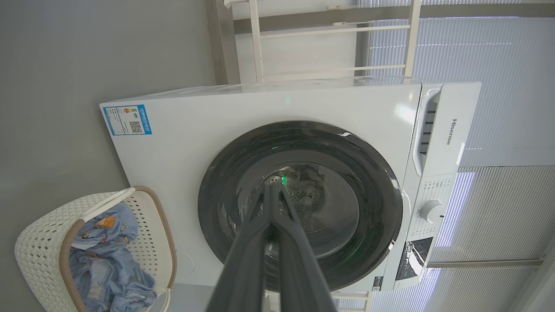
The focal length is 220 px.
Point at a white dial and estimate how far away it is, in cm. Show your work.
Position in the image: (432, 211)
Endpoints: (426, 220), (440, 203)
Apparent size = sqrt((440 - 426)^2 + (220 - 203)^2) = 22 px
Physical size ≈ 4.8 cm
Distance from the camera = focal length * physical size / apparent size = 220 * 4.8 / 22 = 48.0 cm
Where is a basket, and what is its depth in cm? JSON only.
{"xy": [43, 244], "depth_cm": 29.3}
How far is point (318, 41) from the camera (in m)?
0.955
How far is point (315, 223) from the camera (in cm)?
54.2
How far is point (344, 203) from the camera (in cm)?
49.3
